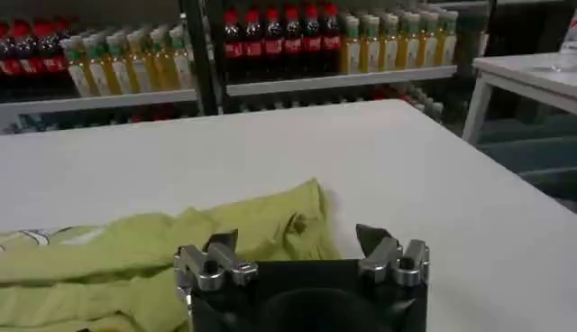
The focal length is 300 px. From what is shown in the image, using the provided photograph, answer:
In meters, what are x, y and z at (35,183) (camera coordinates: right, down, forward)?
(-0.378, 0.017, 0.436)

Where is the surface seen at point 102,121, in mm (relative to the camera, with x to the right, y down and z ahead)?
(-823, -218, 1284)

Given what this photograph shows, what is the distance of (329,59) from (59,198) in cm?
96.2

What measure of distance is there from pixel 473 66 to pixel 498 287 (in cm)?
98.6

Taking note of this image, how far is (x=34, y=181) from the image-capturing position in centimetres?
44.1

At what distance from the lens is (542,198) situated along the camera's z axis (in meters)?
0.352

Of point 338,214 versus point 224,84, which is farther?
point 224,84

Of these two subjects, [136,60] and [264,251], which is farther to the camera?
[136,60]

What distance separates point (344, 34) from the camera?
108.1 cm

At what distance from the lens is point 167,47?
105.5 centimetres

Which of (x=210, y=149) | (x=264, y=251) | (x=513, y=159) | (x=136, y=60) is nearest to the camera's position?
(x=264, y=251)

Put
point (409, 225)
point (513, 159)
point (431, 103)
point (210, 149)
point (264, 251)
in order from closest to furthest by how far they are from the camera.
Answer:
1. point (264, 251)
2. point (409, 225)
3. point (210, 149)
4. point (431, 103)
5. point (513, 159)

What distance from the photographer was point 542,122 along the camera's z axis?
2.014 meters

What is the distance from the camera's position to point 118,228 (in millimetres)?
319

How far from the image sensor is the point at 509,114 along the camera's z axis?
212.2 cm

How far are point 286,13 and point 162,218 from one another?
94.9 centimetres

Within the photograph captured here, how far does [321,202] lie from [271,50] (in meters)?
0.867

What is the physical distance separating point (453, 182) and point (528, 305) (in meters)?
0.179

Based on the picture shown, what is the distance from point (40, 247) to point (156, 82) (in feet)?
3.003

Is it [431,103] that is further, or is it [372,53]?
[431,103]

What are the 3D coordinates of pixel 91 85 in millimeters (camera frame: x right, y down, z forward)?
(-723, -311, 1065)

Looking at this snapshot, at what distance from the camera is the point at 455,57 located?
3.732 feet

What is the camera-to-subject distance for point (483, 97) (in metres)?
1.007
